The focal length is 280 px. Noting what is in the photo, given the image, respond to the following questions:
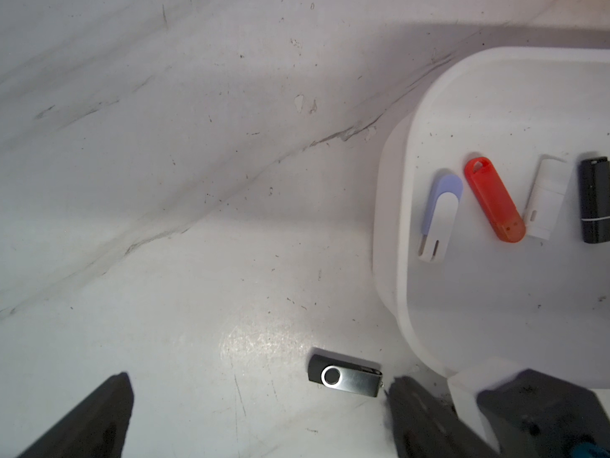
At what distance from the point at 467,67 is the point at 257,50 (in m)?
0.129

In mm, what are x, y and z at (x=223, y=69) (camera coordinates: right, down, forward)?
(-58, -106, 195)

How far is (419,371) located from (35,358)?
11.57 inches

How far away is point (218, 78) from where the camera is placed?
194mm

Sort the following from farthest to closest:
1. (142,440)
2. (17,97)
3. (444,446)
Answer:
1. (142,440)
2. (17,97)
3. (444,446)

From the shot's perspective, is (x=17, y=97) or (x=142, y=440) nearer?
(x=17, y=97)

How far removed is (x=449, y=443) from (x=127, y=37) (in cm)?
26.1

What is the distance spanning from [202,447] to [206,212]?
0.172m

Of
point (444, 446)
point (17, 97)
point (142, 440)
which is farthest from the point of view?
point (142, 440)

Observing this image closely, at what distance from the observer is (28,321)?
0.183 m

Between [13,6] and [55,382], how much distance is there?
0.838ft

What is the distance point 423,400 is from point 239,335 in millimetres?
151

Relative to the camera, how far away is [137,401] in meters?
0.199

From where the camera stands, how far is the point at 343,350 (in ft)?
0.727

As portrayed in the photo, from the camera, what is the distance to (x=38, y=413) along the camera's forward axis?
18.8 centimetres

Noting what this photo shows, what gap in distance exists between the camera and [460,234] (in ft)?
0.745

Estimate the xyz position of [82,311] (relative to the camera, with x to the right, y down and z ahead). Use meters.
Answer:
(-0.167, 0.057, 0.189)

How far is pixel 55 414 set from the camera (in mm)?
190

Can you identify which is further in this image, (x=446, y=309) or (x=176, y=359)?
(x=446, y=309)

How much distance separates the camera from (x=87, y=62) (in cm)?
17.9

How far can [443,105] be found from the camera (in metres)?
0.217

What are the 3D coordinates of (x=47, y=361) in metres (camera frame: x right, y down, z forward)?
(-0.195, 0.094, 0.187)

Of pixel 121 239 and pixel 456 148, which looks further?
pixel 456 148
